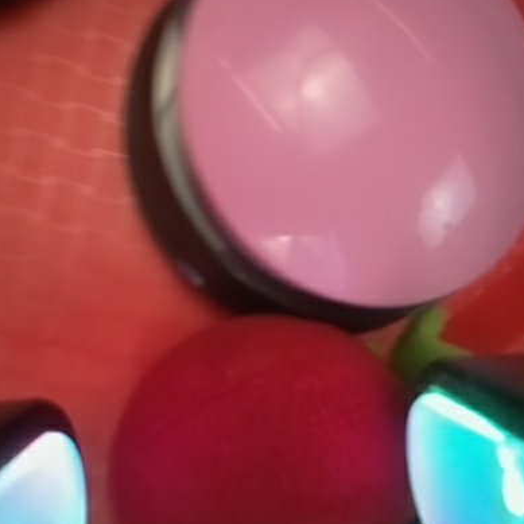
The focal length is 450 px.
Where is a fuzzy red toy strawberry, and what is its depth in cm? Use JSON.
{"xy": [255, 445], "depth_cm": 6.3}
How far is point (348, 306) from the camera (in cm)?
7.6
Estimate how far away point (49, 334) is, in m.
0.093
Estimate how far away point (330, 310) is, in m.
0.078
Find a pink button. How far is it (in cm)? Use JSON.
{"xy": [363, 116], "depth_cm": 7.3}
